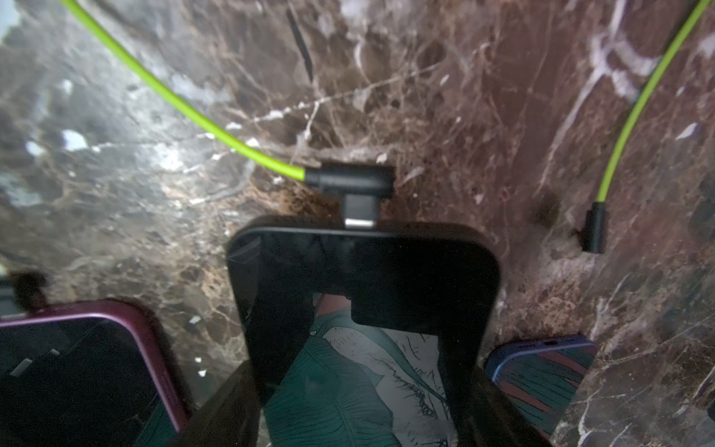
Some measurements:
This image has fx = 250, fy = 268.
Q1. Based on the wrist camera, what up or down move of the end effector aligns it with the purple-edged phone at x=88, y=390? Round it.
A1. 0.01 m down

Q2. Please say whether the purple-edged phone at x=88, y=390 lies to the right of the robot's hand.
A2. no

